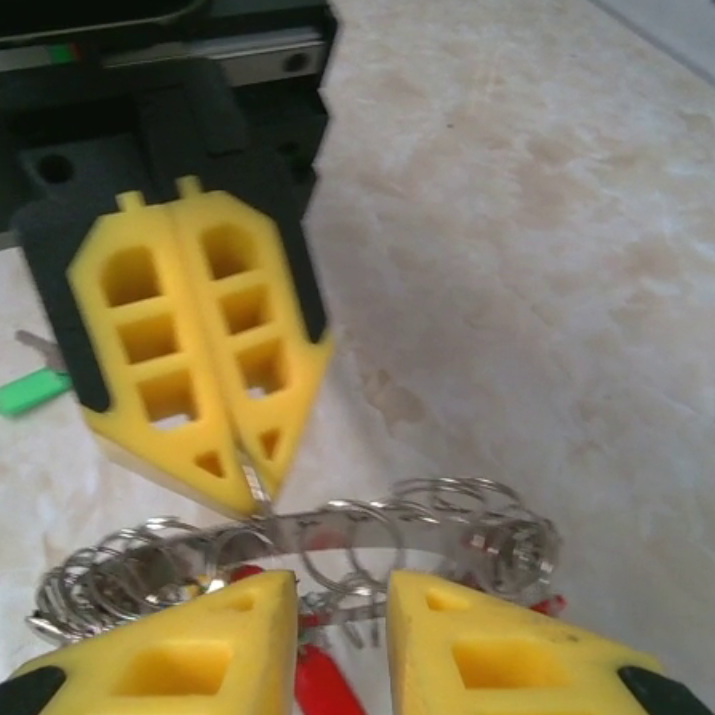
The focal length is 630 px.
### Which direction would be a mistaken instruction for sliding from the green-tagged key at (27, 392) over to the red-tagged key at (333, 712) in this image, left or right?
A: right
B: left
B

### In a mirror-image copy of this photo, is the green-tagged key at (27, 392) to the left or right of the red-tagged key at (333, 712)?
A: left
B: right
B

